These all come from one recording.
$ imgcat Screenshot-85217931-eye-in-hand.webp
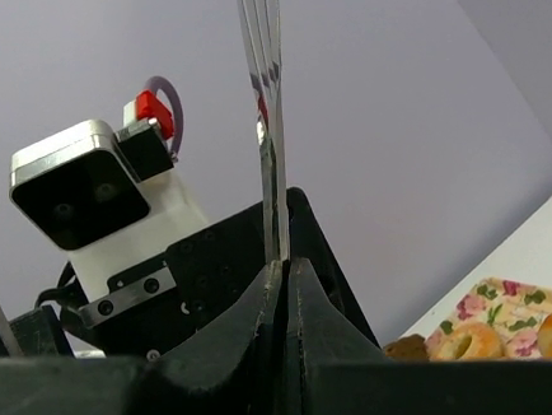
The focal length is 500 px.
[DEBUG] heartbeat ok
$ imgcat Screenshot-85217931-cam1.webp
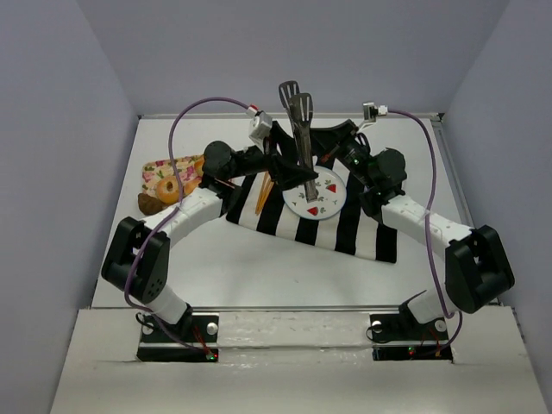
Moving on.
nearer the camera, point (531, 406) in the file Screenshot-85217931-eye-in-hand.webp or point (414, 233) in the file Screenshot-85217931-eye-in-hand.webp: Point (531, 406) in the file Screenshot-85217931-eye-in-hand.webp
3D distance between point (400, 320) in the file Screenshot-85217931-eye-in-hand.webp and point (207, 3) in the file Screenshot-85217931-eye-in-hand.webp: 55.3 cm
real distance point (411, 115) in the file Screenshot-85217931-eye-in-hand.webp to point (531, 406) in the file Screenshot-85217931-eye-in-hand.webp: 76.2 cm
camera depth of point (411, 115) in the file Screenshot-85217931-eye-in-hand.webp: 75.3 cm
